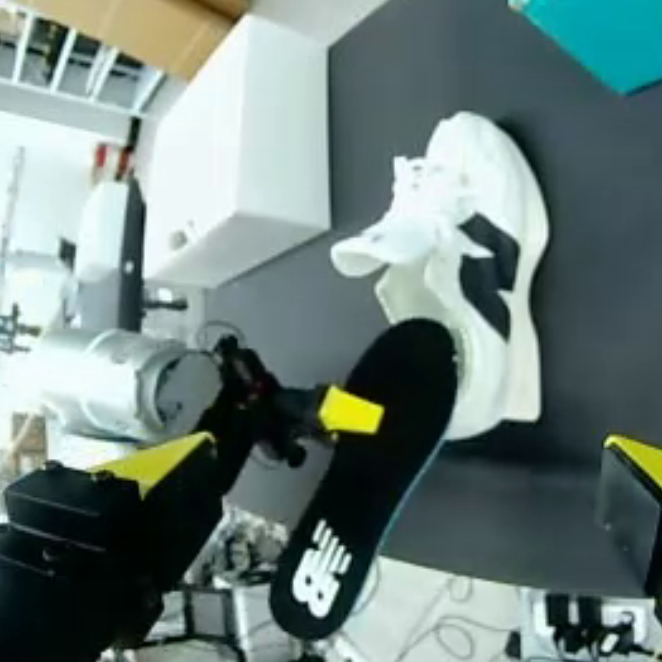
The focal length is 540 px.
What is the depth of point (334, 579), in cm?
27.7
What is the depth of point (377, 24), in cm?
69.0
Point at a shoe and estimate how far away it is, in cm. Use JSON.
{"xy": [463, 236], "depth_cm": 42.2}
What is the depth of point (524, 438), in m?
0.44
